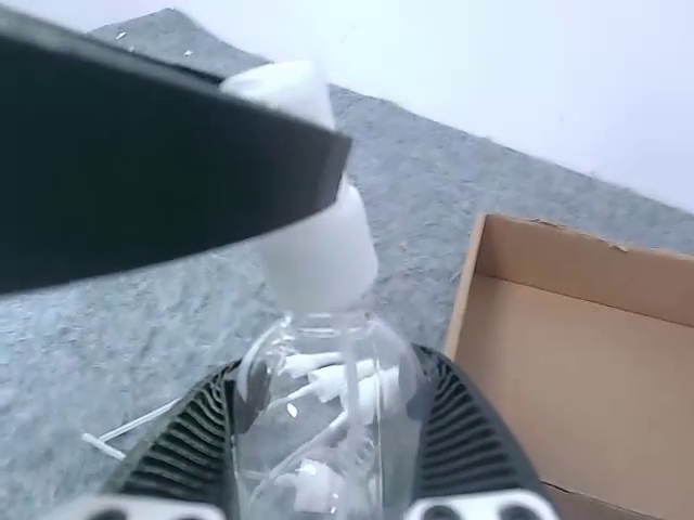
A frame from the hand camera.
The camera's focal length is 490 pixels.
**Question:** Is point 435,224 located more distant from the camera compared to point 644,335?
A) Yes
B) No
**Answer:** A)

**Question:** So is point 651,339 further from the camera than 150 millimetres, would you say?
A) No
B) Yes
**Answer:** B)

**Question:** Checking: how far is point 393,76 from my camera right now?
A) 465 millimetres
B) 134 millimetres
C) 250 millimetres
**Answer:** A)

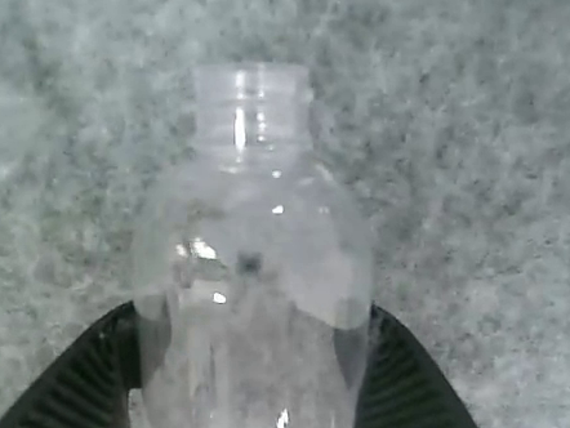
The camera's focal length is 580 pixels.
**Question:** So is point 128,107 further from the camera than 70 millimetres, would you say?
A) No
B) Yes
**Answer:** B)

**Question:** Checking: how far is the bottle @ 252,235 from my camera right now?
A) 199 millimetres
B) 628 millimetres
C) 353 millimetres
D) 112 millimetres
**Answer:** D)

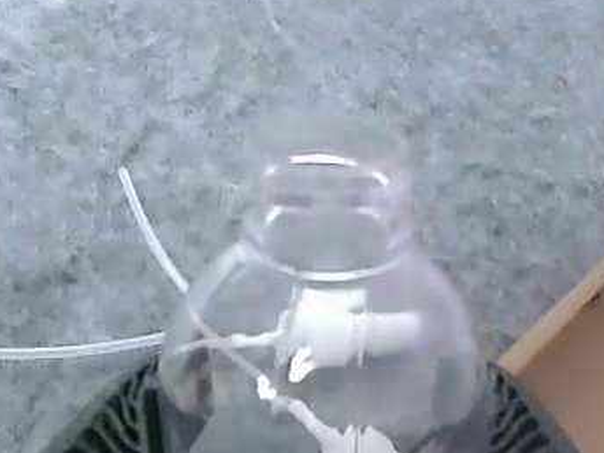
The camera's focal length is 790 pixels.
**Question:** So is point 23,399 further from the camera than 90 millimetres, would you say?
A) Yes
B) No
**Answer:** A)

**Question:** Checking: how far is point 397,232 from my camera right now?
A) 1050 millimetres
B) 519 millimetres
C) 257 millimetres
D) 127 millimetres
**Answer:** C)

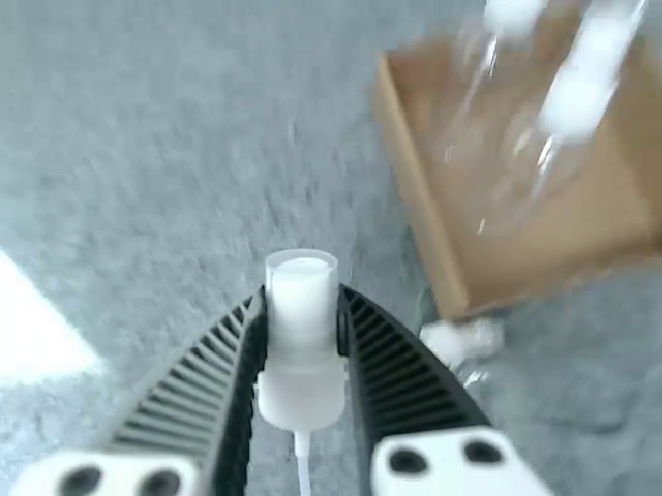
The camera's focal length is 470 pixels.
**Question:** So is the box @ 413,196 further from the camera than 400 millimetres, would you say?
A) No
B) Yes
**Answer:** A)

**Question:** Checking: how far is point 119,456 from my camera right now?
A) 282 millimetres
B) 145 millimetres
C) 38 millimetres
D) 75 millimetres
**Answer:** D)

